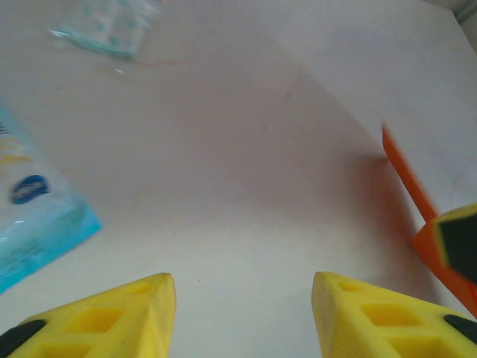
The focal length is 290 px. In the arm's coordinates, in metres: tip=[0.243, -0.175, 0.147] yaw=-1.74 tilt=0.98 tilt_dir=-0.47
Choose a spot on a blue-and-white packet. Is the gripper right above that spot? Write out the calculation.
Blue-and-white packet: at (37, 216)
Where the gripper would land: (165, 307)
Offset right in the image ≈ -0.091 m
Offset up in the image ≈ 0.052 m
Image right, in the arm's axes = (cos(yaw), sin(yaw)) = (cos(-1.74), sin(-1.74)) = (-0.168, -0.986)
Image up, in the arm's axes = (-sin(yaw), cos(yaw)) = (0.986, -0.168)
Move = offset right × image right + offset up × image up = -0.091 × (-0.168, -0.986) + 0.052 × (0.986, -0.168) = (0.067, 0.081) m
Goal = tip + move = (0.243, -0.175) + (0.067, 0.081) = (0.310, -0.094) m
Length of the move = √(0.067² + 0.081²) = 0.105 m
Lined up (within 0.02 m)? 0.105 ≥ 0.02, so no
